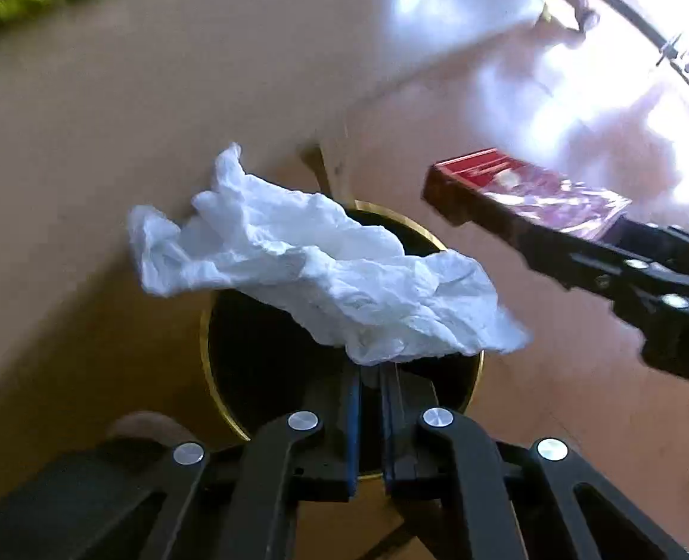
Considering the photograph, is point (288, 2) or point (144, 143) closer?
point (144, 143)

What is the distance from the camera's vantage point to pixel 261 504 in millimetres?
55

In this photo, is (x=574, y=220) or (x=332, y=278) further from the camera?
(x=574, y=220)

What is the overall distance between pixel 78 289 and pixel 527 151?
3.333 feet

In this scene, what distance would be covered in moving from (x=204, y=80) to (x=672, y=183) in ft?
5.423

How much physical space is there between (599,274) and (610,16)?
3.104 m

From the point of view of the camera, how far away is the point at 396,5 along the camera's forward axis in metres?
0.177

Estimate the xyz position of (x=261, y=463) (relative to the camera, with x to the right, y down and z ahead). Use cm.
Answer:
(-1.7, 3.7, 6.5)

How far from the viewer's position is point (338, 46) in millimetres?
152

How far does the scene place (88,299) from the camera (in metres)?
0.097

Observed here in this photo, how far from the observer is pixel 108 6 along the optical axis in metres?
0.143

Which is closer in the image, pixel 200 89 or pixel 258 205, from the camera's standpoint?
pixel 258 205

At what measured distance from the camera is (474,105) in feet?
2.902

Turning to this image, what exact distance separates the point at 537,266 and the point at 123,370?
0.624 m

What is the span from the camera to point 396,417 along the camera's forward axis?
0.264ft

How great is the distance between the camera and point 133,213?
0.345 feet

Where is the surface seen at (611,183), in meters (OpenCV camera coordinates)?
(0.822, -0.286, 0.881)

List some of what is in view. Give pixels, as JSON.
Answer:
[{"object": "tissue", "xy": [327, 265]}, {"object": "bin", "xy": [226, 348]}]
